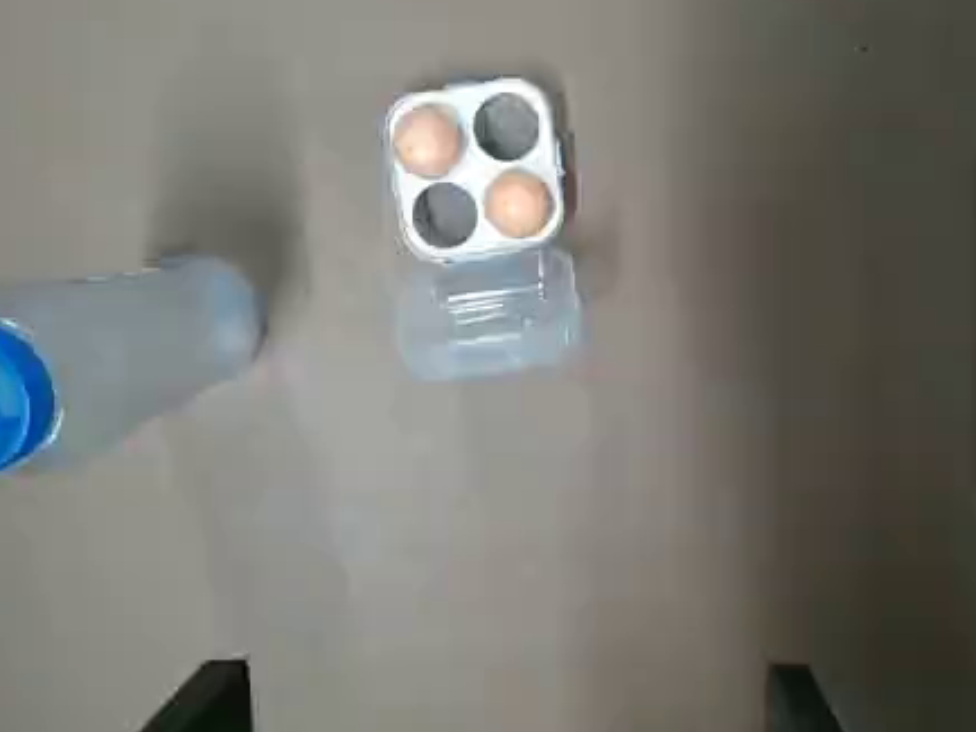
[request] Suppose the bottle located at 32,375 slid a tiny bit right within the picture. Would its on-screen distance from the brown egg located at 519,199 grow?
[reply] no
[request] If something is placed just right of the brown egg located at 519,199 in the picture, is it on the side of the brown egg located at 519,199 that faces the bottle located at 32,375?
[reply] no
